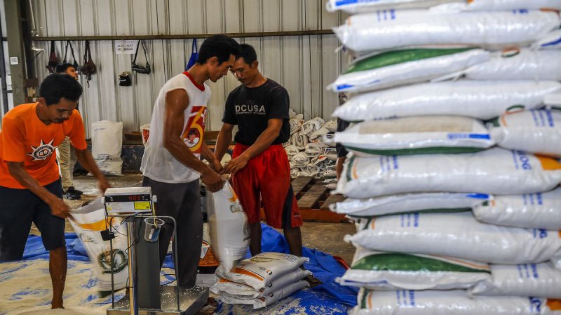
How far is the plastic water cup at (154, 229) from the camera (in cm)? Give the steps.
Edge pixels: (154, 217), (154, 242)
True size ≈ 13.1 cm
Apparent size = 242 - 217 = 25 px
Focal length ≈ 600 px
Distance = focal length · true size / apparent size = 600 · 13.1 / 25 = 314.4 cm
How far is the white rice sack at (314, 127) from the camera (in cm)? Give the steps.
Edge pixels: (301, 130), (323, 120)
True size ≈ 38.3 cm
Apparent size = √((323 - 301)² + (130 - 120)²) = 24 px
Distance = focal length · true size / apparent size = 600 · 38.3 / 24 = 957.5 cm
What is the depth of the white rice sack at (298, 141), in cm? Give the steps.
Edge pixels: (290, 136), (307, 143)
True size ≈ 28.2 cm
Apparent size = √((307 - 290)² + (143 - 136)²) = 18 px
Distance = focal length · true size / apparent size = 600 · 28.2 / 18 = 940.0 cm
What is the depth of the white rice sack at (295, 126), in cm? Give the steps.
Edge pixels: (301, 114), (290, 134)
True size ≈ 35.7 cm
Apparent size = √((301 - 290)² + (134 - 114)²) = 23 px
Distance = focal length · true size / apparent size = 600 · 35.7 / 23 = 931.3 cm
